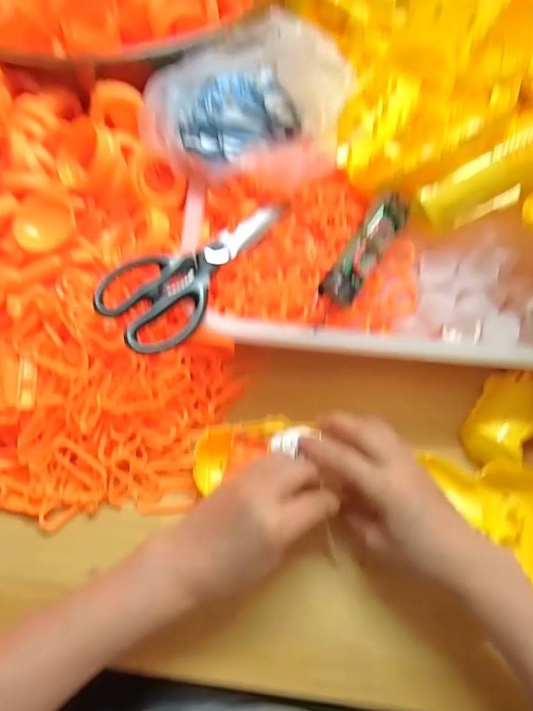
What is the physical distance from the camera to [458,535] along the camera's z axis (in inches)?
13.46

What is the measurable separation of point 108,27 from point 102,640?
57.5 centimetres

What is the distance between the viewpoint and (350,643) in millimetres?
386

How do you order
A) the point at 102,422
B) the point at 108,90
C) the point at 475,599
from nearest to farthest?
the point at 475,599
the point at 102,422
the point at 108,90

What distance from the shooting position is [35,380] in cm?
39.3

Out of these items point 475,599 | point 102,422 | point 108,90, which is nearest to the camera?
point 475,599

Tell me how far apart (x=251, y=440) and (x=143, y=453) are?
98 millimetres

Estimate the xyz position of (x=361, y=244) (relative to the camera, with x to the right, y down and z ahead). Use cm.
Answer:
(7.6, -9.0, 38.9)

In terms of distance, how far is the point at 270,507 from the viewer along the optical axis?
32.3cm

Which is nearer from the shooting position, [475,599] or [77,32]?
[475,599]

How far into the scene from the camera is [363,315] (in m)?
0.415

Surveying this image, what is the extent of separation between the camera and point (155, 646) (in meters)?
0.330

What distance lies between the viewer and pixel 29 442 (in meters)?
0.392

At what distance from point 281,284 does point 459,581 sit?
25.7cm

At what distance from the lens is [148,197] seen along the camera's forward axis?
435 millimetres

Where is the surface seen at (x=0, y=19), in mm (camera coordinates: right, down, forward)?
(-283, -356, 481)

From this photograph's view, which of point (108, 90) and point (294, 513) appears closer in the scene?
point (294, 513)

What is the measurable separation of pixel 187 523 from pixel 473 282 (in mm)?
316

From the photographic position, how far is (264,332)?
409 millimetres

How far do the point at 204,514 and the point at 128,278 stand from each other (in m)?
0.206

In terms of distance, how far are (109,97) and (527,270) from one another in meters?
0.423

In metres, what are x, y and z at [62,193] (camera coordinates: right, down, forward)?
(-0.187, -0.148, 0.417)
